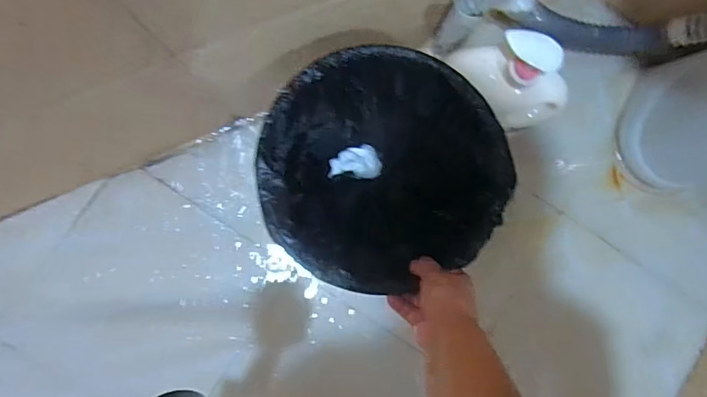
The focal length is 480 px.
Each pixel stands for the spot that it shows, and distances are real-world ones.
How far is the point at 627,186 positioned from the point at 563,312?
0.222 m

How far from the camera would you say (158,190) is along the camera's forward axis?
28.31 inches

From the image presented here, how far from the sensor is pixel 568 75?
27.27 inches

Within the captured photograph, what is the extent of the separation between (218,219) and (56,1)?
0.424 metres

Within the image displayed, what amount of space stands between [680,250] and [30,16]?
85.2 cm

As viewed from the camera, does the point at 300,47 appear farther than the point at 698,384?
No

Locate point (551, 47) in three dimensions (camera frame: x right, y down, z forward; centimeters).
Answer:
(18.2, -13.9, 42.7)

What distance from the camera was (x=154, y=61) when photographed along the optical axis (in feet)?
1.461

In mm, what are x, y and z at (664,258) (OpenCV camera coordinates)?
(492, 94, 735)

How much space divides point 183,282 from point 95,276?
0.408 ft

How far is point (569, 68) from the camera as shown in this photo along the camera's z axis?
688 millimetres

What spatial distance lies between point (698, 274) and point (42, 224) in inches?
38.31

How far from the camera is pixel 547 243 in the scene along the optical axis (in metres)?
0.734

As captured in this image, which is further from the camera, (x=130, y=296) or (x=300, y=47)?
(x=130, y=296)

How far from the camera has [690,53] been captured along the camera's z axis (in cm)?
62.0

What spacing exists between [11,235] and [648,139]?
91.8cm

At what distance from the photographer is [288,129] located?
0.506 m

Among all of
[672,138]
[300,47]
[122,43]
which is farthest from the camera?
[672,138]

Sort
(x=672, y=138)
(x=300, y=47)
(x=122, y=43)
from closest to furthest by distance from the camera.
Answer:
(x=122, y=43) < (x=300, y=47) < (x=672, y=138)

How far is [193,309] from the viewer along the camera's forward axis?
2.344 ft

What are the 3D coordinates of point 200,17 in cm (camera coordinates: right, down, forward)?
(-12.4, -14.9, 40.0)

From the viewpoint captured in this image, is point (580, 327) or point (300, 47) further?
point (580, 327)

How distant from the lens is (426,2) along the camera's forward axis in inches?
22.10
